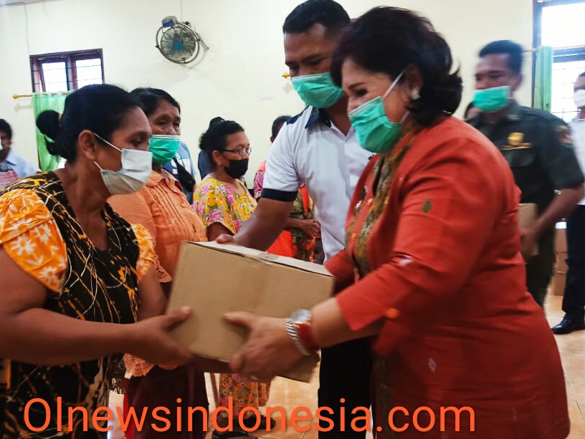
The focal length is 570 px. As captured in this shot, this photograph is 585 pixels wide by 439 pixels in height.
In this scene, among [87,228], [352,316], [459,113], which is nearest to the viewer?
[352,316]

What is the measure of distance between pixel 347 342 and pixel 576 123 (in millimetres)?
4187

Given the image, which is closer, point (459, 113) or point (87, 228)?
point (87, 228)

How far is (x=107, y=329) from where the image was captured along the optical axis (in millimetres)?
1084

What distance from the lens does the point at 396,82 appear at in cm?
116

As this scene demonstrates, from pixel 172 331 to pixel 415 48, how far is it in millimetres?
746

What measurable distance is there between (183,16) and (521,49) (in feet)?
16.7

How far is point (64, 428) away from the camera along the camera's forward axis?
1.15 meters

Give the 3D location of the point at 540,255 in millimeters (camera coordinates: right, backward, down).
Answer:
(935, -2228, 138)

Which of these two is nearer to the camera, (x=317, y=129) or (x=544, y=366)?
(x=544, y=366)

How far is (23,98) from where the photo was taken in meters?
7.23

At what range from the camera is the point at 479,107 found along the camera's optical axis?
2.32m

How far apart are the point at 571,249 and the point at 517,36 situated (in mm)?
2471

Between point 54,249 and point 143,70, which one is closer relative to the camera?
point 54,249

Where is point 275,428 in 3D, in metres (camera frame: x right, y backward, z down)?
(-0.08, -2.80, 1.04)

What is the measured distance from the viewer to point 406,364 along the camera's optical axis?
3.84 feet

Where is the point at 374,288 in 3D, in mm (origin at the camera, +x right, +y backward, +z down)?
(144, -1014, 122)

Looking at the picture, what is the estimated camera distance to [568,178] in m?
2.17

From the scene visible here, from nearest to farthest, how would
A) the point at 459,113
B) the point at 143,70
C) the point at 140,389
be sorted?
the point at 140,389 < the point at 459,113 < the point at 143,70

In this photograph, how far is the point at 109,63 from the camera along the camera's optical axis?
6.93 metres

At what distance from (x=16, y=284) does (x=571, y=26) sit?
611 cm

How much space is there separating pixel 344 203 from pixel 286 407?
164 centimetres

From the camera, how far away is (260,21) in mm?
6430
